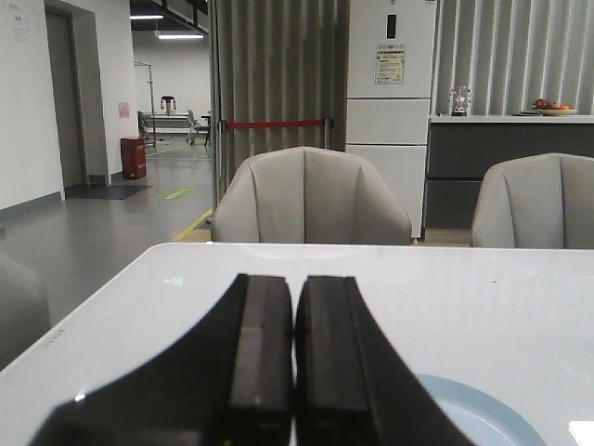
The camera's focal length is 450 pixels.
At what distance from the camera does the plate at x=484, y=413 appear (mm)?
Its depth is about 421 mm.
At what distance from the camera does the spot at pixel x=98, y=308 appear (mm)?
Its depth is about 642 mm.
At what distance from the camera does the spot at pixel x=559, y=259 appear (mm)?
Its depth is about 839 mm.
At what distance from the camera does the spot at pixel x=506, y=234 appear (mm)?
Its depth is about 1027 mm.
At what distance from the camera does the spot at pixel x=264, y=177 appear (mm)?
Its depth is about 1160 mm.
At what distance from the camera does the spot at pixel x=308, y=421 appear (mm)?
Its depth is about 70 mm.
